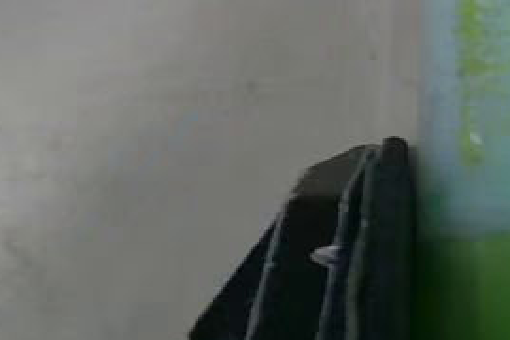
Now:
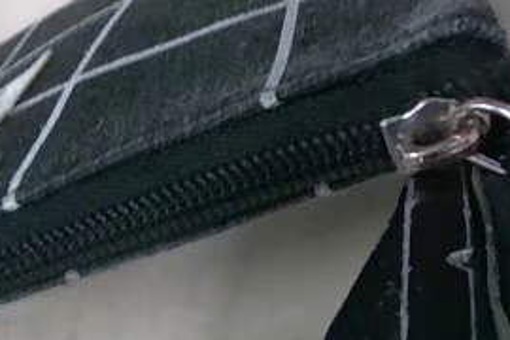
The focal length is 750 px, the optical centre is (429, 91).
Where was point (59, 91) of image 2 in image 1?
out of view
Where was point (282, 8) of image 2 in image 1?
out of view
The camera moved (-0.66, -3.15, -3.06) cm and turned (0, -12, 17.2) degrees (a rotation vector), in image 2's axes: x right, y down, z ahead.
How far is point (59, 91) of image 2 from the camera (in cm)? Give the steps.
Match in image 1: out of view, so can't triangulate
Depth by eye ≈ 14.4 cm
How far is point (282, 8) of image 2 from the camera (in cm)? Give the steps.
Match in image 1: out of view, so can't triangulate
Depth by eye ≈ 12.4 cm
